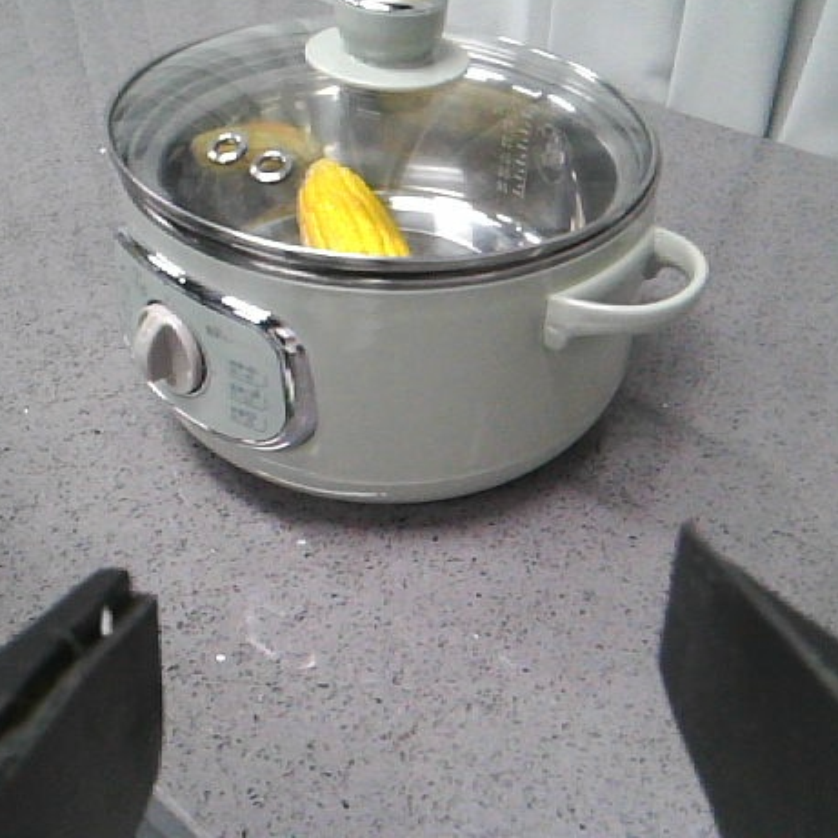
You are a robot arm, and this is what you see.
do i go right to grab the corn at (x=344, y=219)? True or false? false
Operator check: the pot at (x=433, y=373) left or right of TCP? right
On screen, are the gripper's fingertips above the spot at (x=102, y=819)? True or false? true
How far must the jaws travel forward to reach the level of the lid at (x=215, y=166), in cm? 34.3
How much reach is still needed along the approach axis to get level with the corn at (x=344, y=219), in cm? 33.1
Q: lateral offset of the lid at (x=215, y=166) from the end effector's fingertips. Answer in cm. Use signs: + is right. -8.9
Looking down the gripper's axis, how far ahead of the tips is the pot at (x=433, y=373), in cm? 22.1
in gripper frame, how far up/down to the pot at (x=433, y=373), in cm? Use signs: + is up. -4.6
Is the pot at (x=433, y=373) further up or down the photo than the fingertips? up
